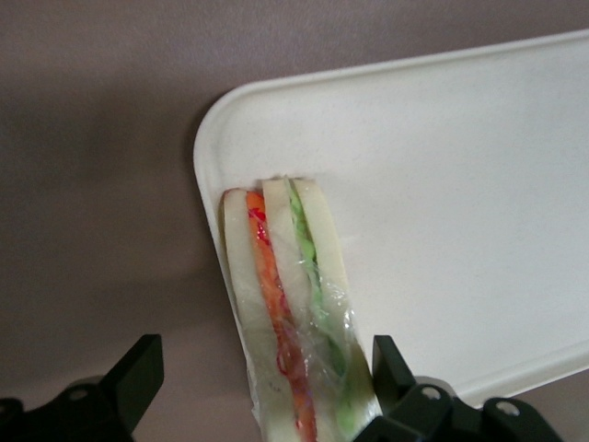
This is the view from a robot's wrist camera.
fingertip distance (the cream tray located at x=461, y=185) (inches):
5.6
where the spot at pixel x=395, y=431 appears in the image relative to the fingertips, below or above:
below
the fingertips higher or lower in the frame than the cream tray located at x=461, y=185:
lower
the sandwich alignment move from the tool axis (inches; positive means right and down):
0.3, -0.9
